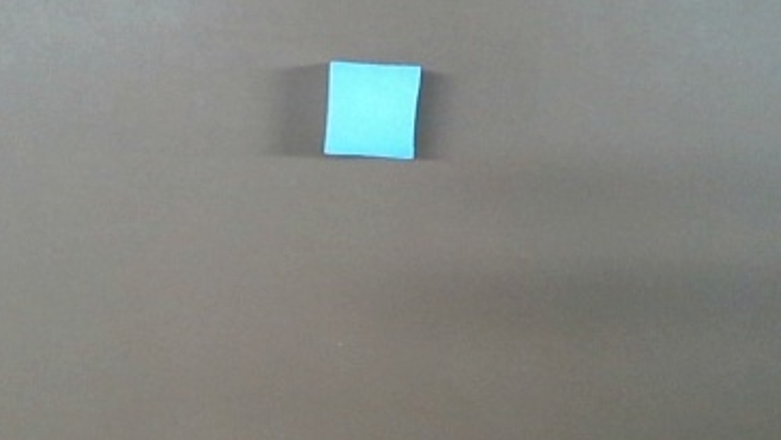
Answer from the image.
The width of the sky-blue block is 57 millimetres.
